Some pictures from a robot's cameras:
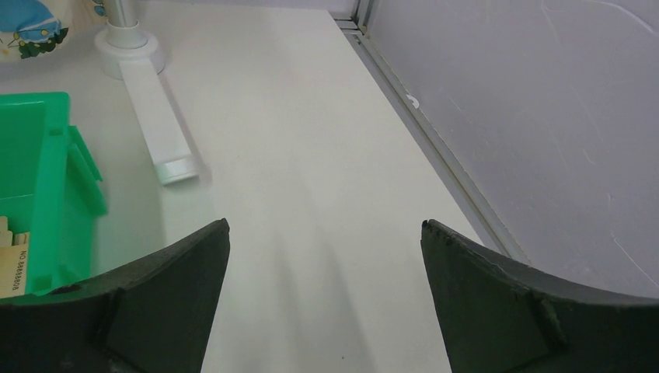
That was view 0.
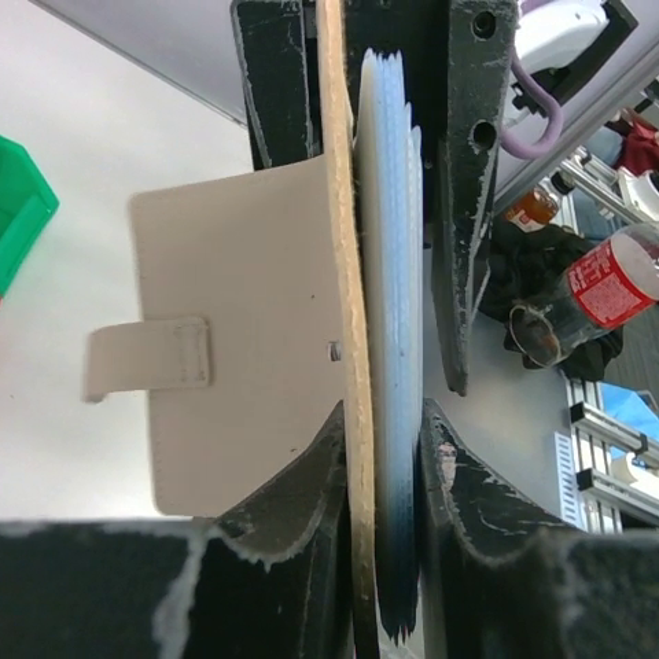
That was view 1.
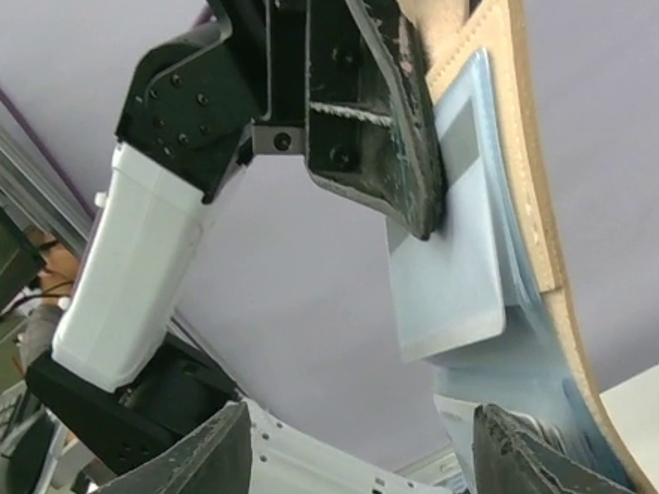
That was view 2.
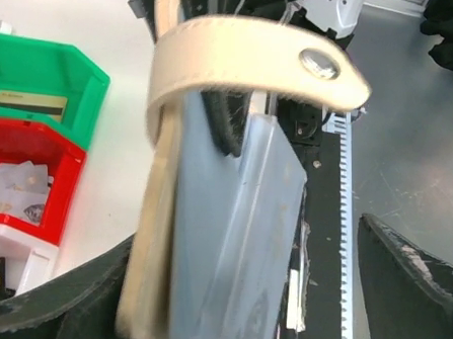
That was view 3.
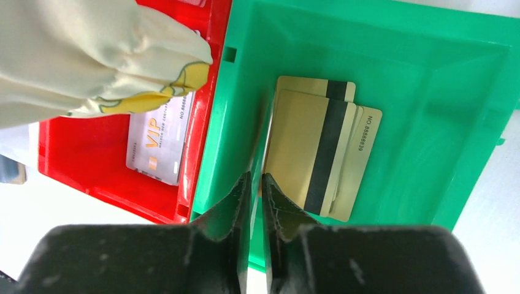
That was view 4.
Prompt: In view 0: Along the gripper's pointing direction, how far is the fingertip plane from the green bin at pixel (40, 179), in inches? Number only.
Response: 1.0

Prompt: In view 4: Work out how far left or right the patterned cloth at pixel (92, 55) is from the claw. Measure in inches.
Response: left: 1.3

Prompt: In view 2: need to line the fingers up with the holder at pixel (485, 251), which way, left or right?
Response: right

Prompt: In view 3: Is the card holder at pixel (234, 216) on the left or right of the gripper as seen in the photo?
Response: left

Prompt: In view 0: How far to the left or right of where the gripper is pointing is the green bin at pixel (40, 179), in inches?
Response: left: 5.5

